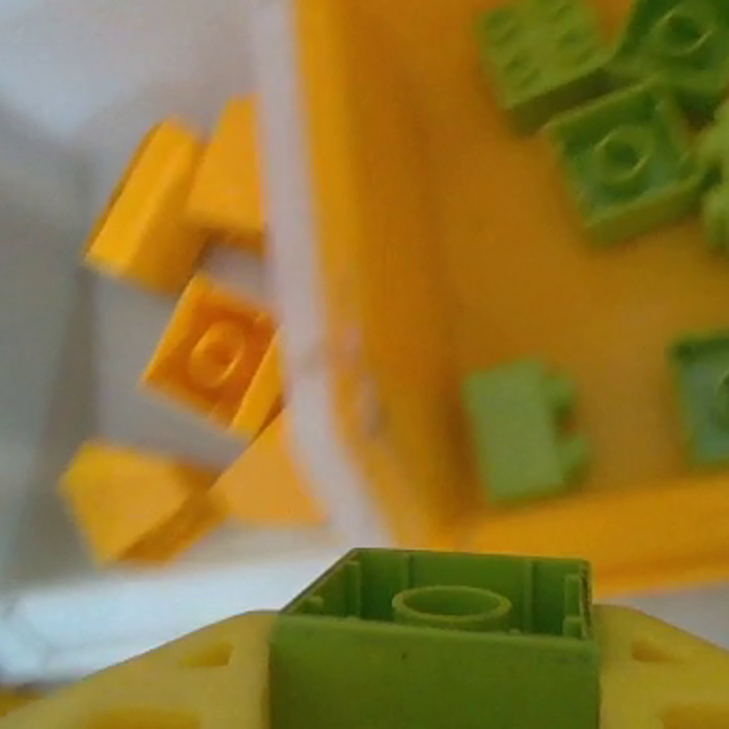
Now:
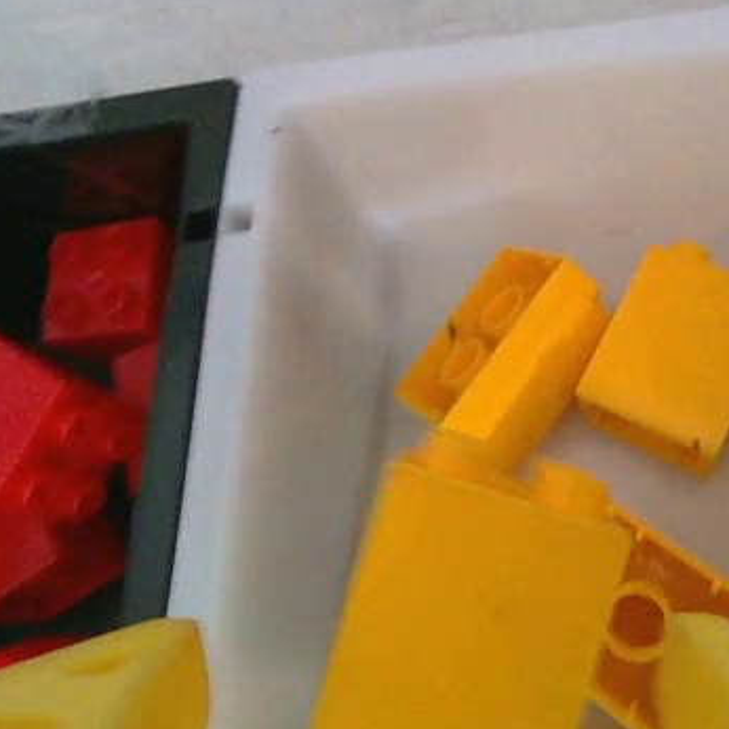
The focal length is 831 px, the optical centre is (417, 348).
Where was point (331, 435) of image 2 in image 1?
[4, 281]
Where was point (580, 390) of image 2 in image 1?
[187, 214]
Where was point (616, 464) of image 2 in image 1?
[260, 279]
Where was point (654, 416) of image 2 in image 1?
[235, 221]
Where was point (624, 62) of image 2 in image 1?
out of view
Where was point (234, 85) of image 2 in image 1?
out of view
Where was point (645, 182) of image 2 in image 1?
[208, 48]
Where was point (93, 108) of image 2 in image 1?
out of view
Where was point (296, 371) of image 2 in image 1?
out of view
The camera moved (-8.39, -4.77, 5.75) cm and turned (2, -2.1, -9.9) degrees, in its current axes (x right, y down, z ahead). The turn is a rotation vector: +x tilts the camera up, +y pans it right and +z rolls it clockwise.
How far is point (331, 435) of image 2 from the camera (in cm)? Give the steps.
Match in image 1: (4, 281)
Lens distortion: small
With the camera's turn undone = (4, 281) rotated by (-2, 2.1, 9.9) degrees = (57, 245)
Disparity in x = 57 − 331 = -274 px
Pixels from centre = 57 − 417 = -360 px
Depth = (focal length × move right − pixels from centre × move ahead) / disparity = (831 × (-8.39) − (-360) × 5.75) / (-274) = (-6972.09 − (-2070)) / (-274) = -4902.09 / (-274) = 17.9 cm
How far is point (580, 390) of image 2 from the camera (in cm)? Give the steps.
Match in image 1: (187, 214)
Lens distortion: small
With the camera's turn undone = (187, 214) rotated by (-2, 2.1, 9.9) degrees = (244, 210)
Disparity in x = 244 − 580 = -336 px
Pixels from centre = 244 − 417 = -173 px
Depth = (focal length × move right − pixels from centre × move ahead) / disparity = (831 × (-8.39) − (-173) × 5.75) / (-336) = (-6972.09 − (-994.75)) / (-336) = -5977.34 / (-336) = 17.8 cm
